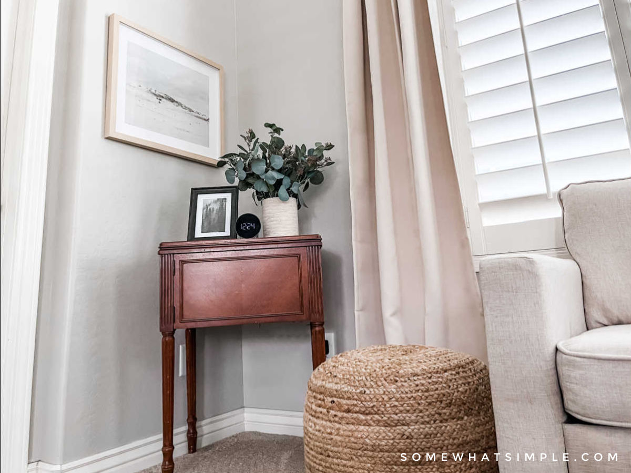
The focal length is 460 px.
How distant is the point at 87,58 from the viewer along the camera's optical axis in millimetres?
1586

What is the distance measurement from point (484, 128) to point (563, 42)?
37 centimetres

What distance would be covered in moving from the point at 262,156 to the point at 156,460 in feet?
3.74

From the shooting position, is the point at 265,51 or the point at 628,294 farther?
the point at 265,51

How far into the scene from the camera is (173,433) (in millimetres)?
1532

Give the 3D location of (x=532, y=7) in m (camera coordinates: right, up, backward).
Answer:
(0.78, 0.83, -1.65)

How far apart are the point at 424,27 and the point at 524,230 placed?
0.82 metres

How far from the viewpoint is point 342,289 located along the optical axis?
72.4 inches

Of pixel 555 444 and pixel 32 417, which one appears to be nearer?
pixel 555 444

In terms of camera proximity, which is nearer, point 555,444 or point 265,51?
point 555,444

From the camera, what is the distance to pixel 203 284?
1473 millimetres

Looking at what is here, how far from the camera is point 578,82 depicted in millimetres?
1549

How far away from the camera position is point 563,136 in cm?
154

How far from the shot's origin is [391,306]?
1.54 meters

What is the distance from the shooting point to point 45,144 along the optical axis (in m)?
1.49

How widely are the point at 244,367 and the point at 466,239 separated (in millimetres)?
1097

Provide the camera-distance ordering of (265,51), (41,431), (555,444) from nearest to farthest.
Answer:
(555,444)
(41,431)
(265,51)

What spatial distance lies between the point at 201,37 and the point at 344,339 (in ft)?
4.82

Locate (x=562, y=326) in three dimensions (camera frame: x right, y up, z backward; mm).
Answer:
(546, -199, -1011)

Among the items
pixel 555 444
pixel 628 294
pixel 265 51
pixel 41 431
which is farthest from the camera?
pixel 265 51

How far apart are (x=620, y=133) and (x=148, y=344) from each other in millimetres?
1752

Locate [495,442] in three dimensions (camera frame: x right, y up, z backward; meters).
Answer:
(0.42, -0.48, -1.06)

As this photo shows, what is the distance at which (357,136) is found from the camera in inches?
67.6
